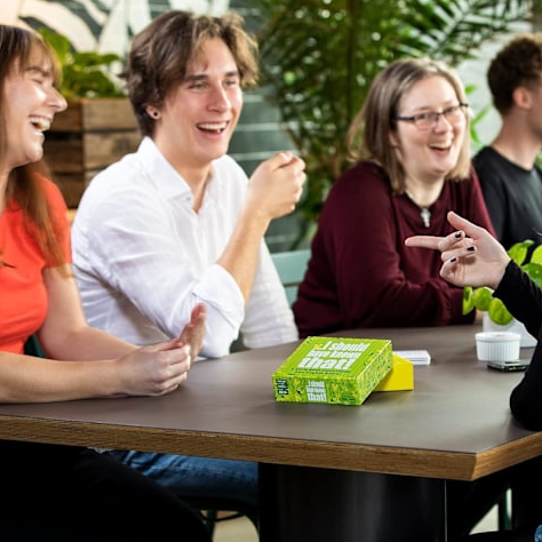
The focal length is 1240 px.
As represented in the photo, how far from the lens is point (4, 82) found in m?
2.25

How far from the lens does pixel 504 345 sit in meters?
2.21

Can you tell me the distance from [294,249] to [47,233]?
319 centimetres

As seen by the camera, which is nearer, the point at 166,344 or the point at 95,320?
the point at 166,344

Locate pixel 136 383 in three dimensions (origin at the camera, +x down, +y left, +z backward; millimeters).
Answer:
(184, 219, -2024)

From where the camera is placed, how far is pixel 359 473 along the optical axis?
1.93 m

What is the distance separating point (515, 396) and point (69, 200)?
253 centimetres

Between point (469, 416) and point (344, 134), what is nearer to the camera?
point (469, 416)

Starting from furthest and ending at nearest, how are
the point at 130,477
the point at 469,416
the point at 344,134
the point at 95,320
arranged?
the point at 344,134
the point at 95,320
the point at 130,477
the point at 469,416

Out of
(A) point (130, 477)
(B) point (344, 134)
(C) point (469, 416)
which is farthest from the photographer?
(B) point (344, 134)

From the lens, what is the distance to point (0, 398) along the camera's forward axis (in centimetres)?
202

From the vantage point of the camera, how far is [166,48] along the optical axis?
280 cm

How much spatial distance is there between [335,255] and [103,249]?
646mm

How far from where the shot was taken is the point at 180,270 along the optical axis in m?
2.55

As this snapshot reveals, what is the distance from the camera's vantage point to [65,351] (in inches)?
95.6

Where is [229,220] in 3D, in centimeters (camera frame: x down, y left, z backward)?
(-12, 10, -288)

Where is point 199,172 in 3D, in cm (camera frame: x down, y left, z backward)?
(-23, 16, -283)

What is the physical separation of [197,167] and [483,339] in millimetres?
882

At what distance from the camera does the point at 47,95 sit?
7.60ft

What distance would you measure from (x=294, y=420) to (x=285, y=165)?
103 centimetres

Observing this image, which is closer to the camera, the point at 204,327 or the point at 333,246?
the point at 204,327

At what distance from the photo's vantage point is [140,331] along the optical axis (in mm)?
2710

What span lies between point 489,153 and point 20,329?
2069 mm
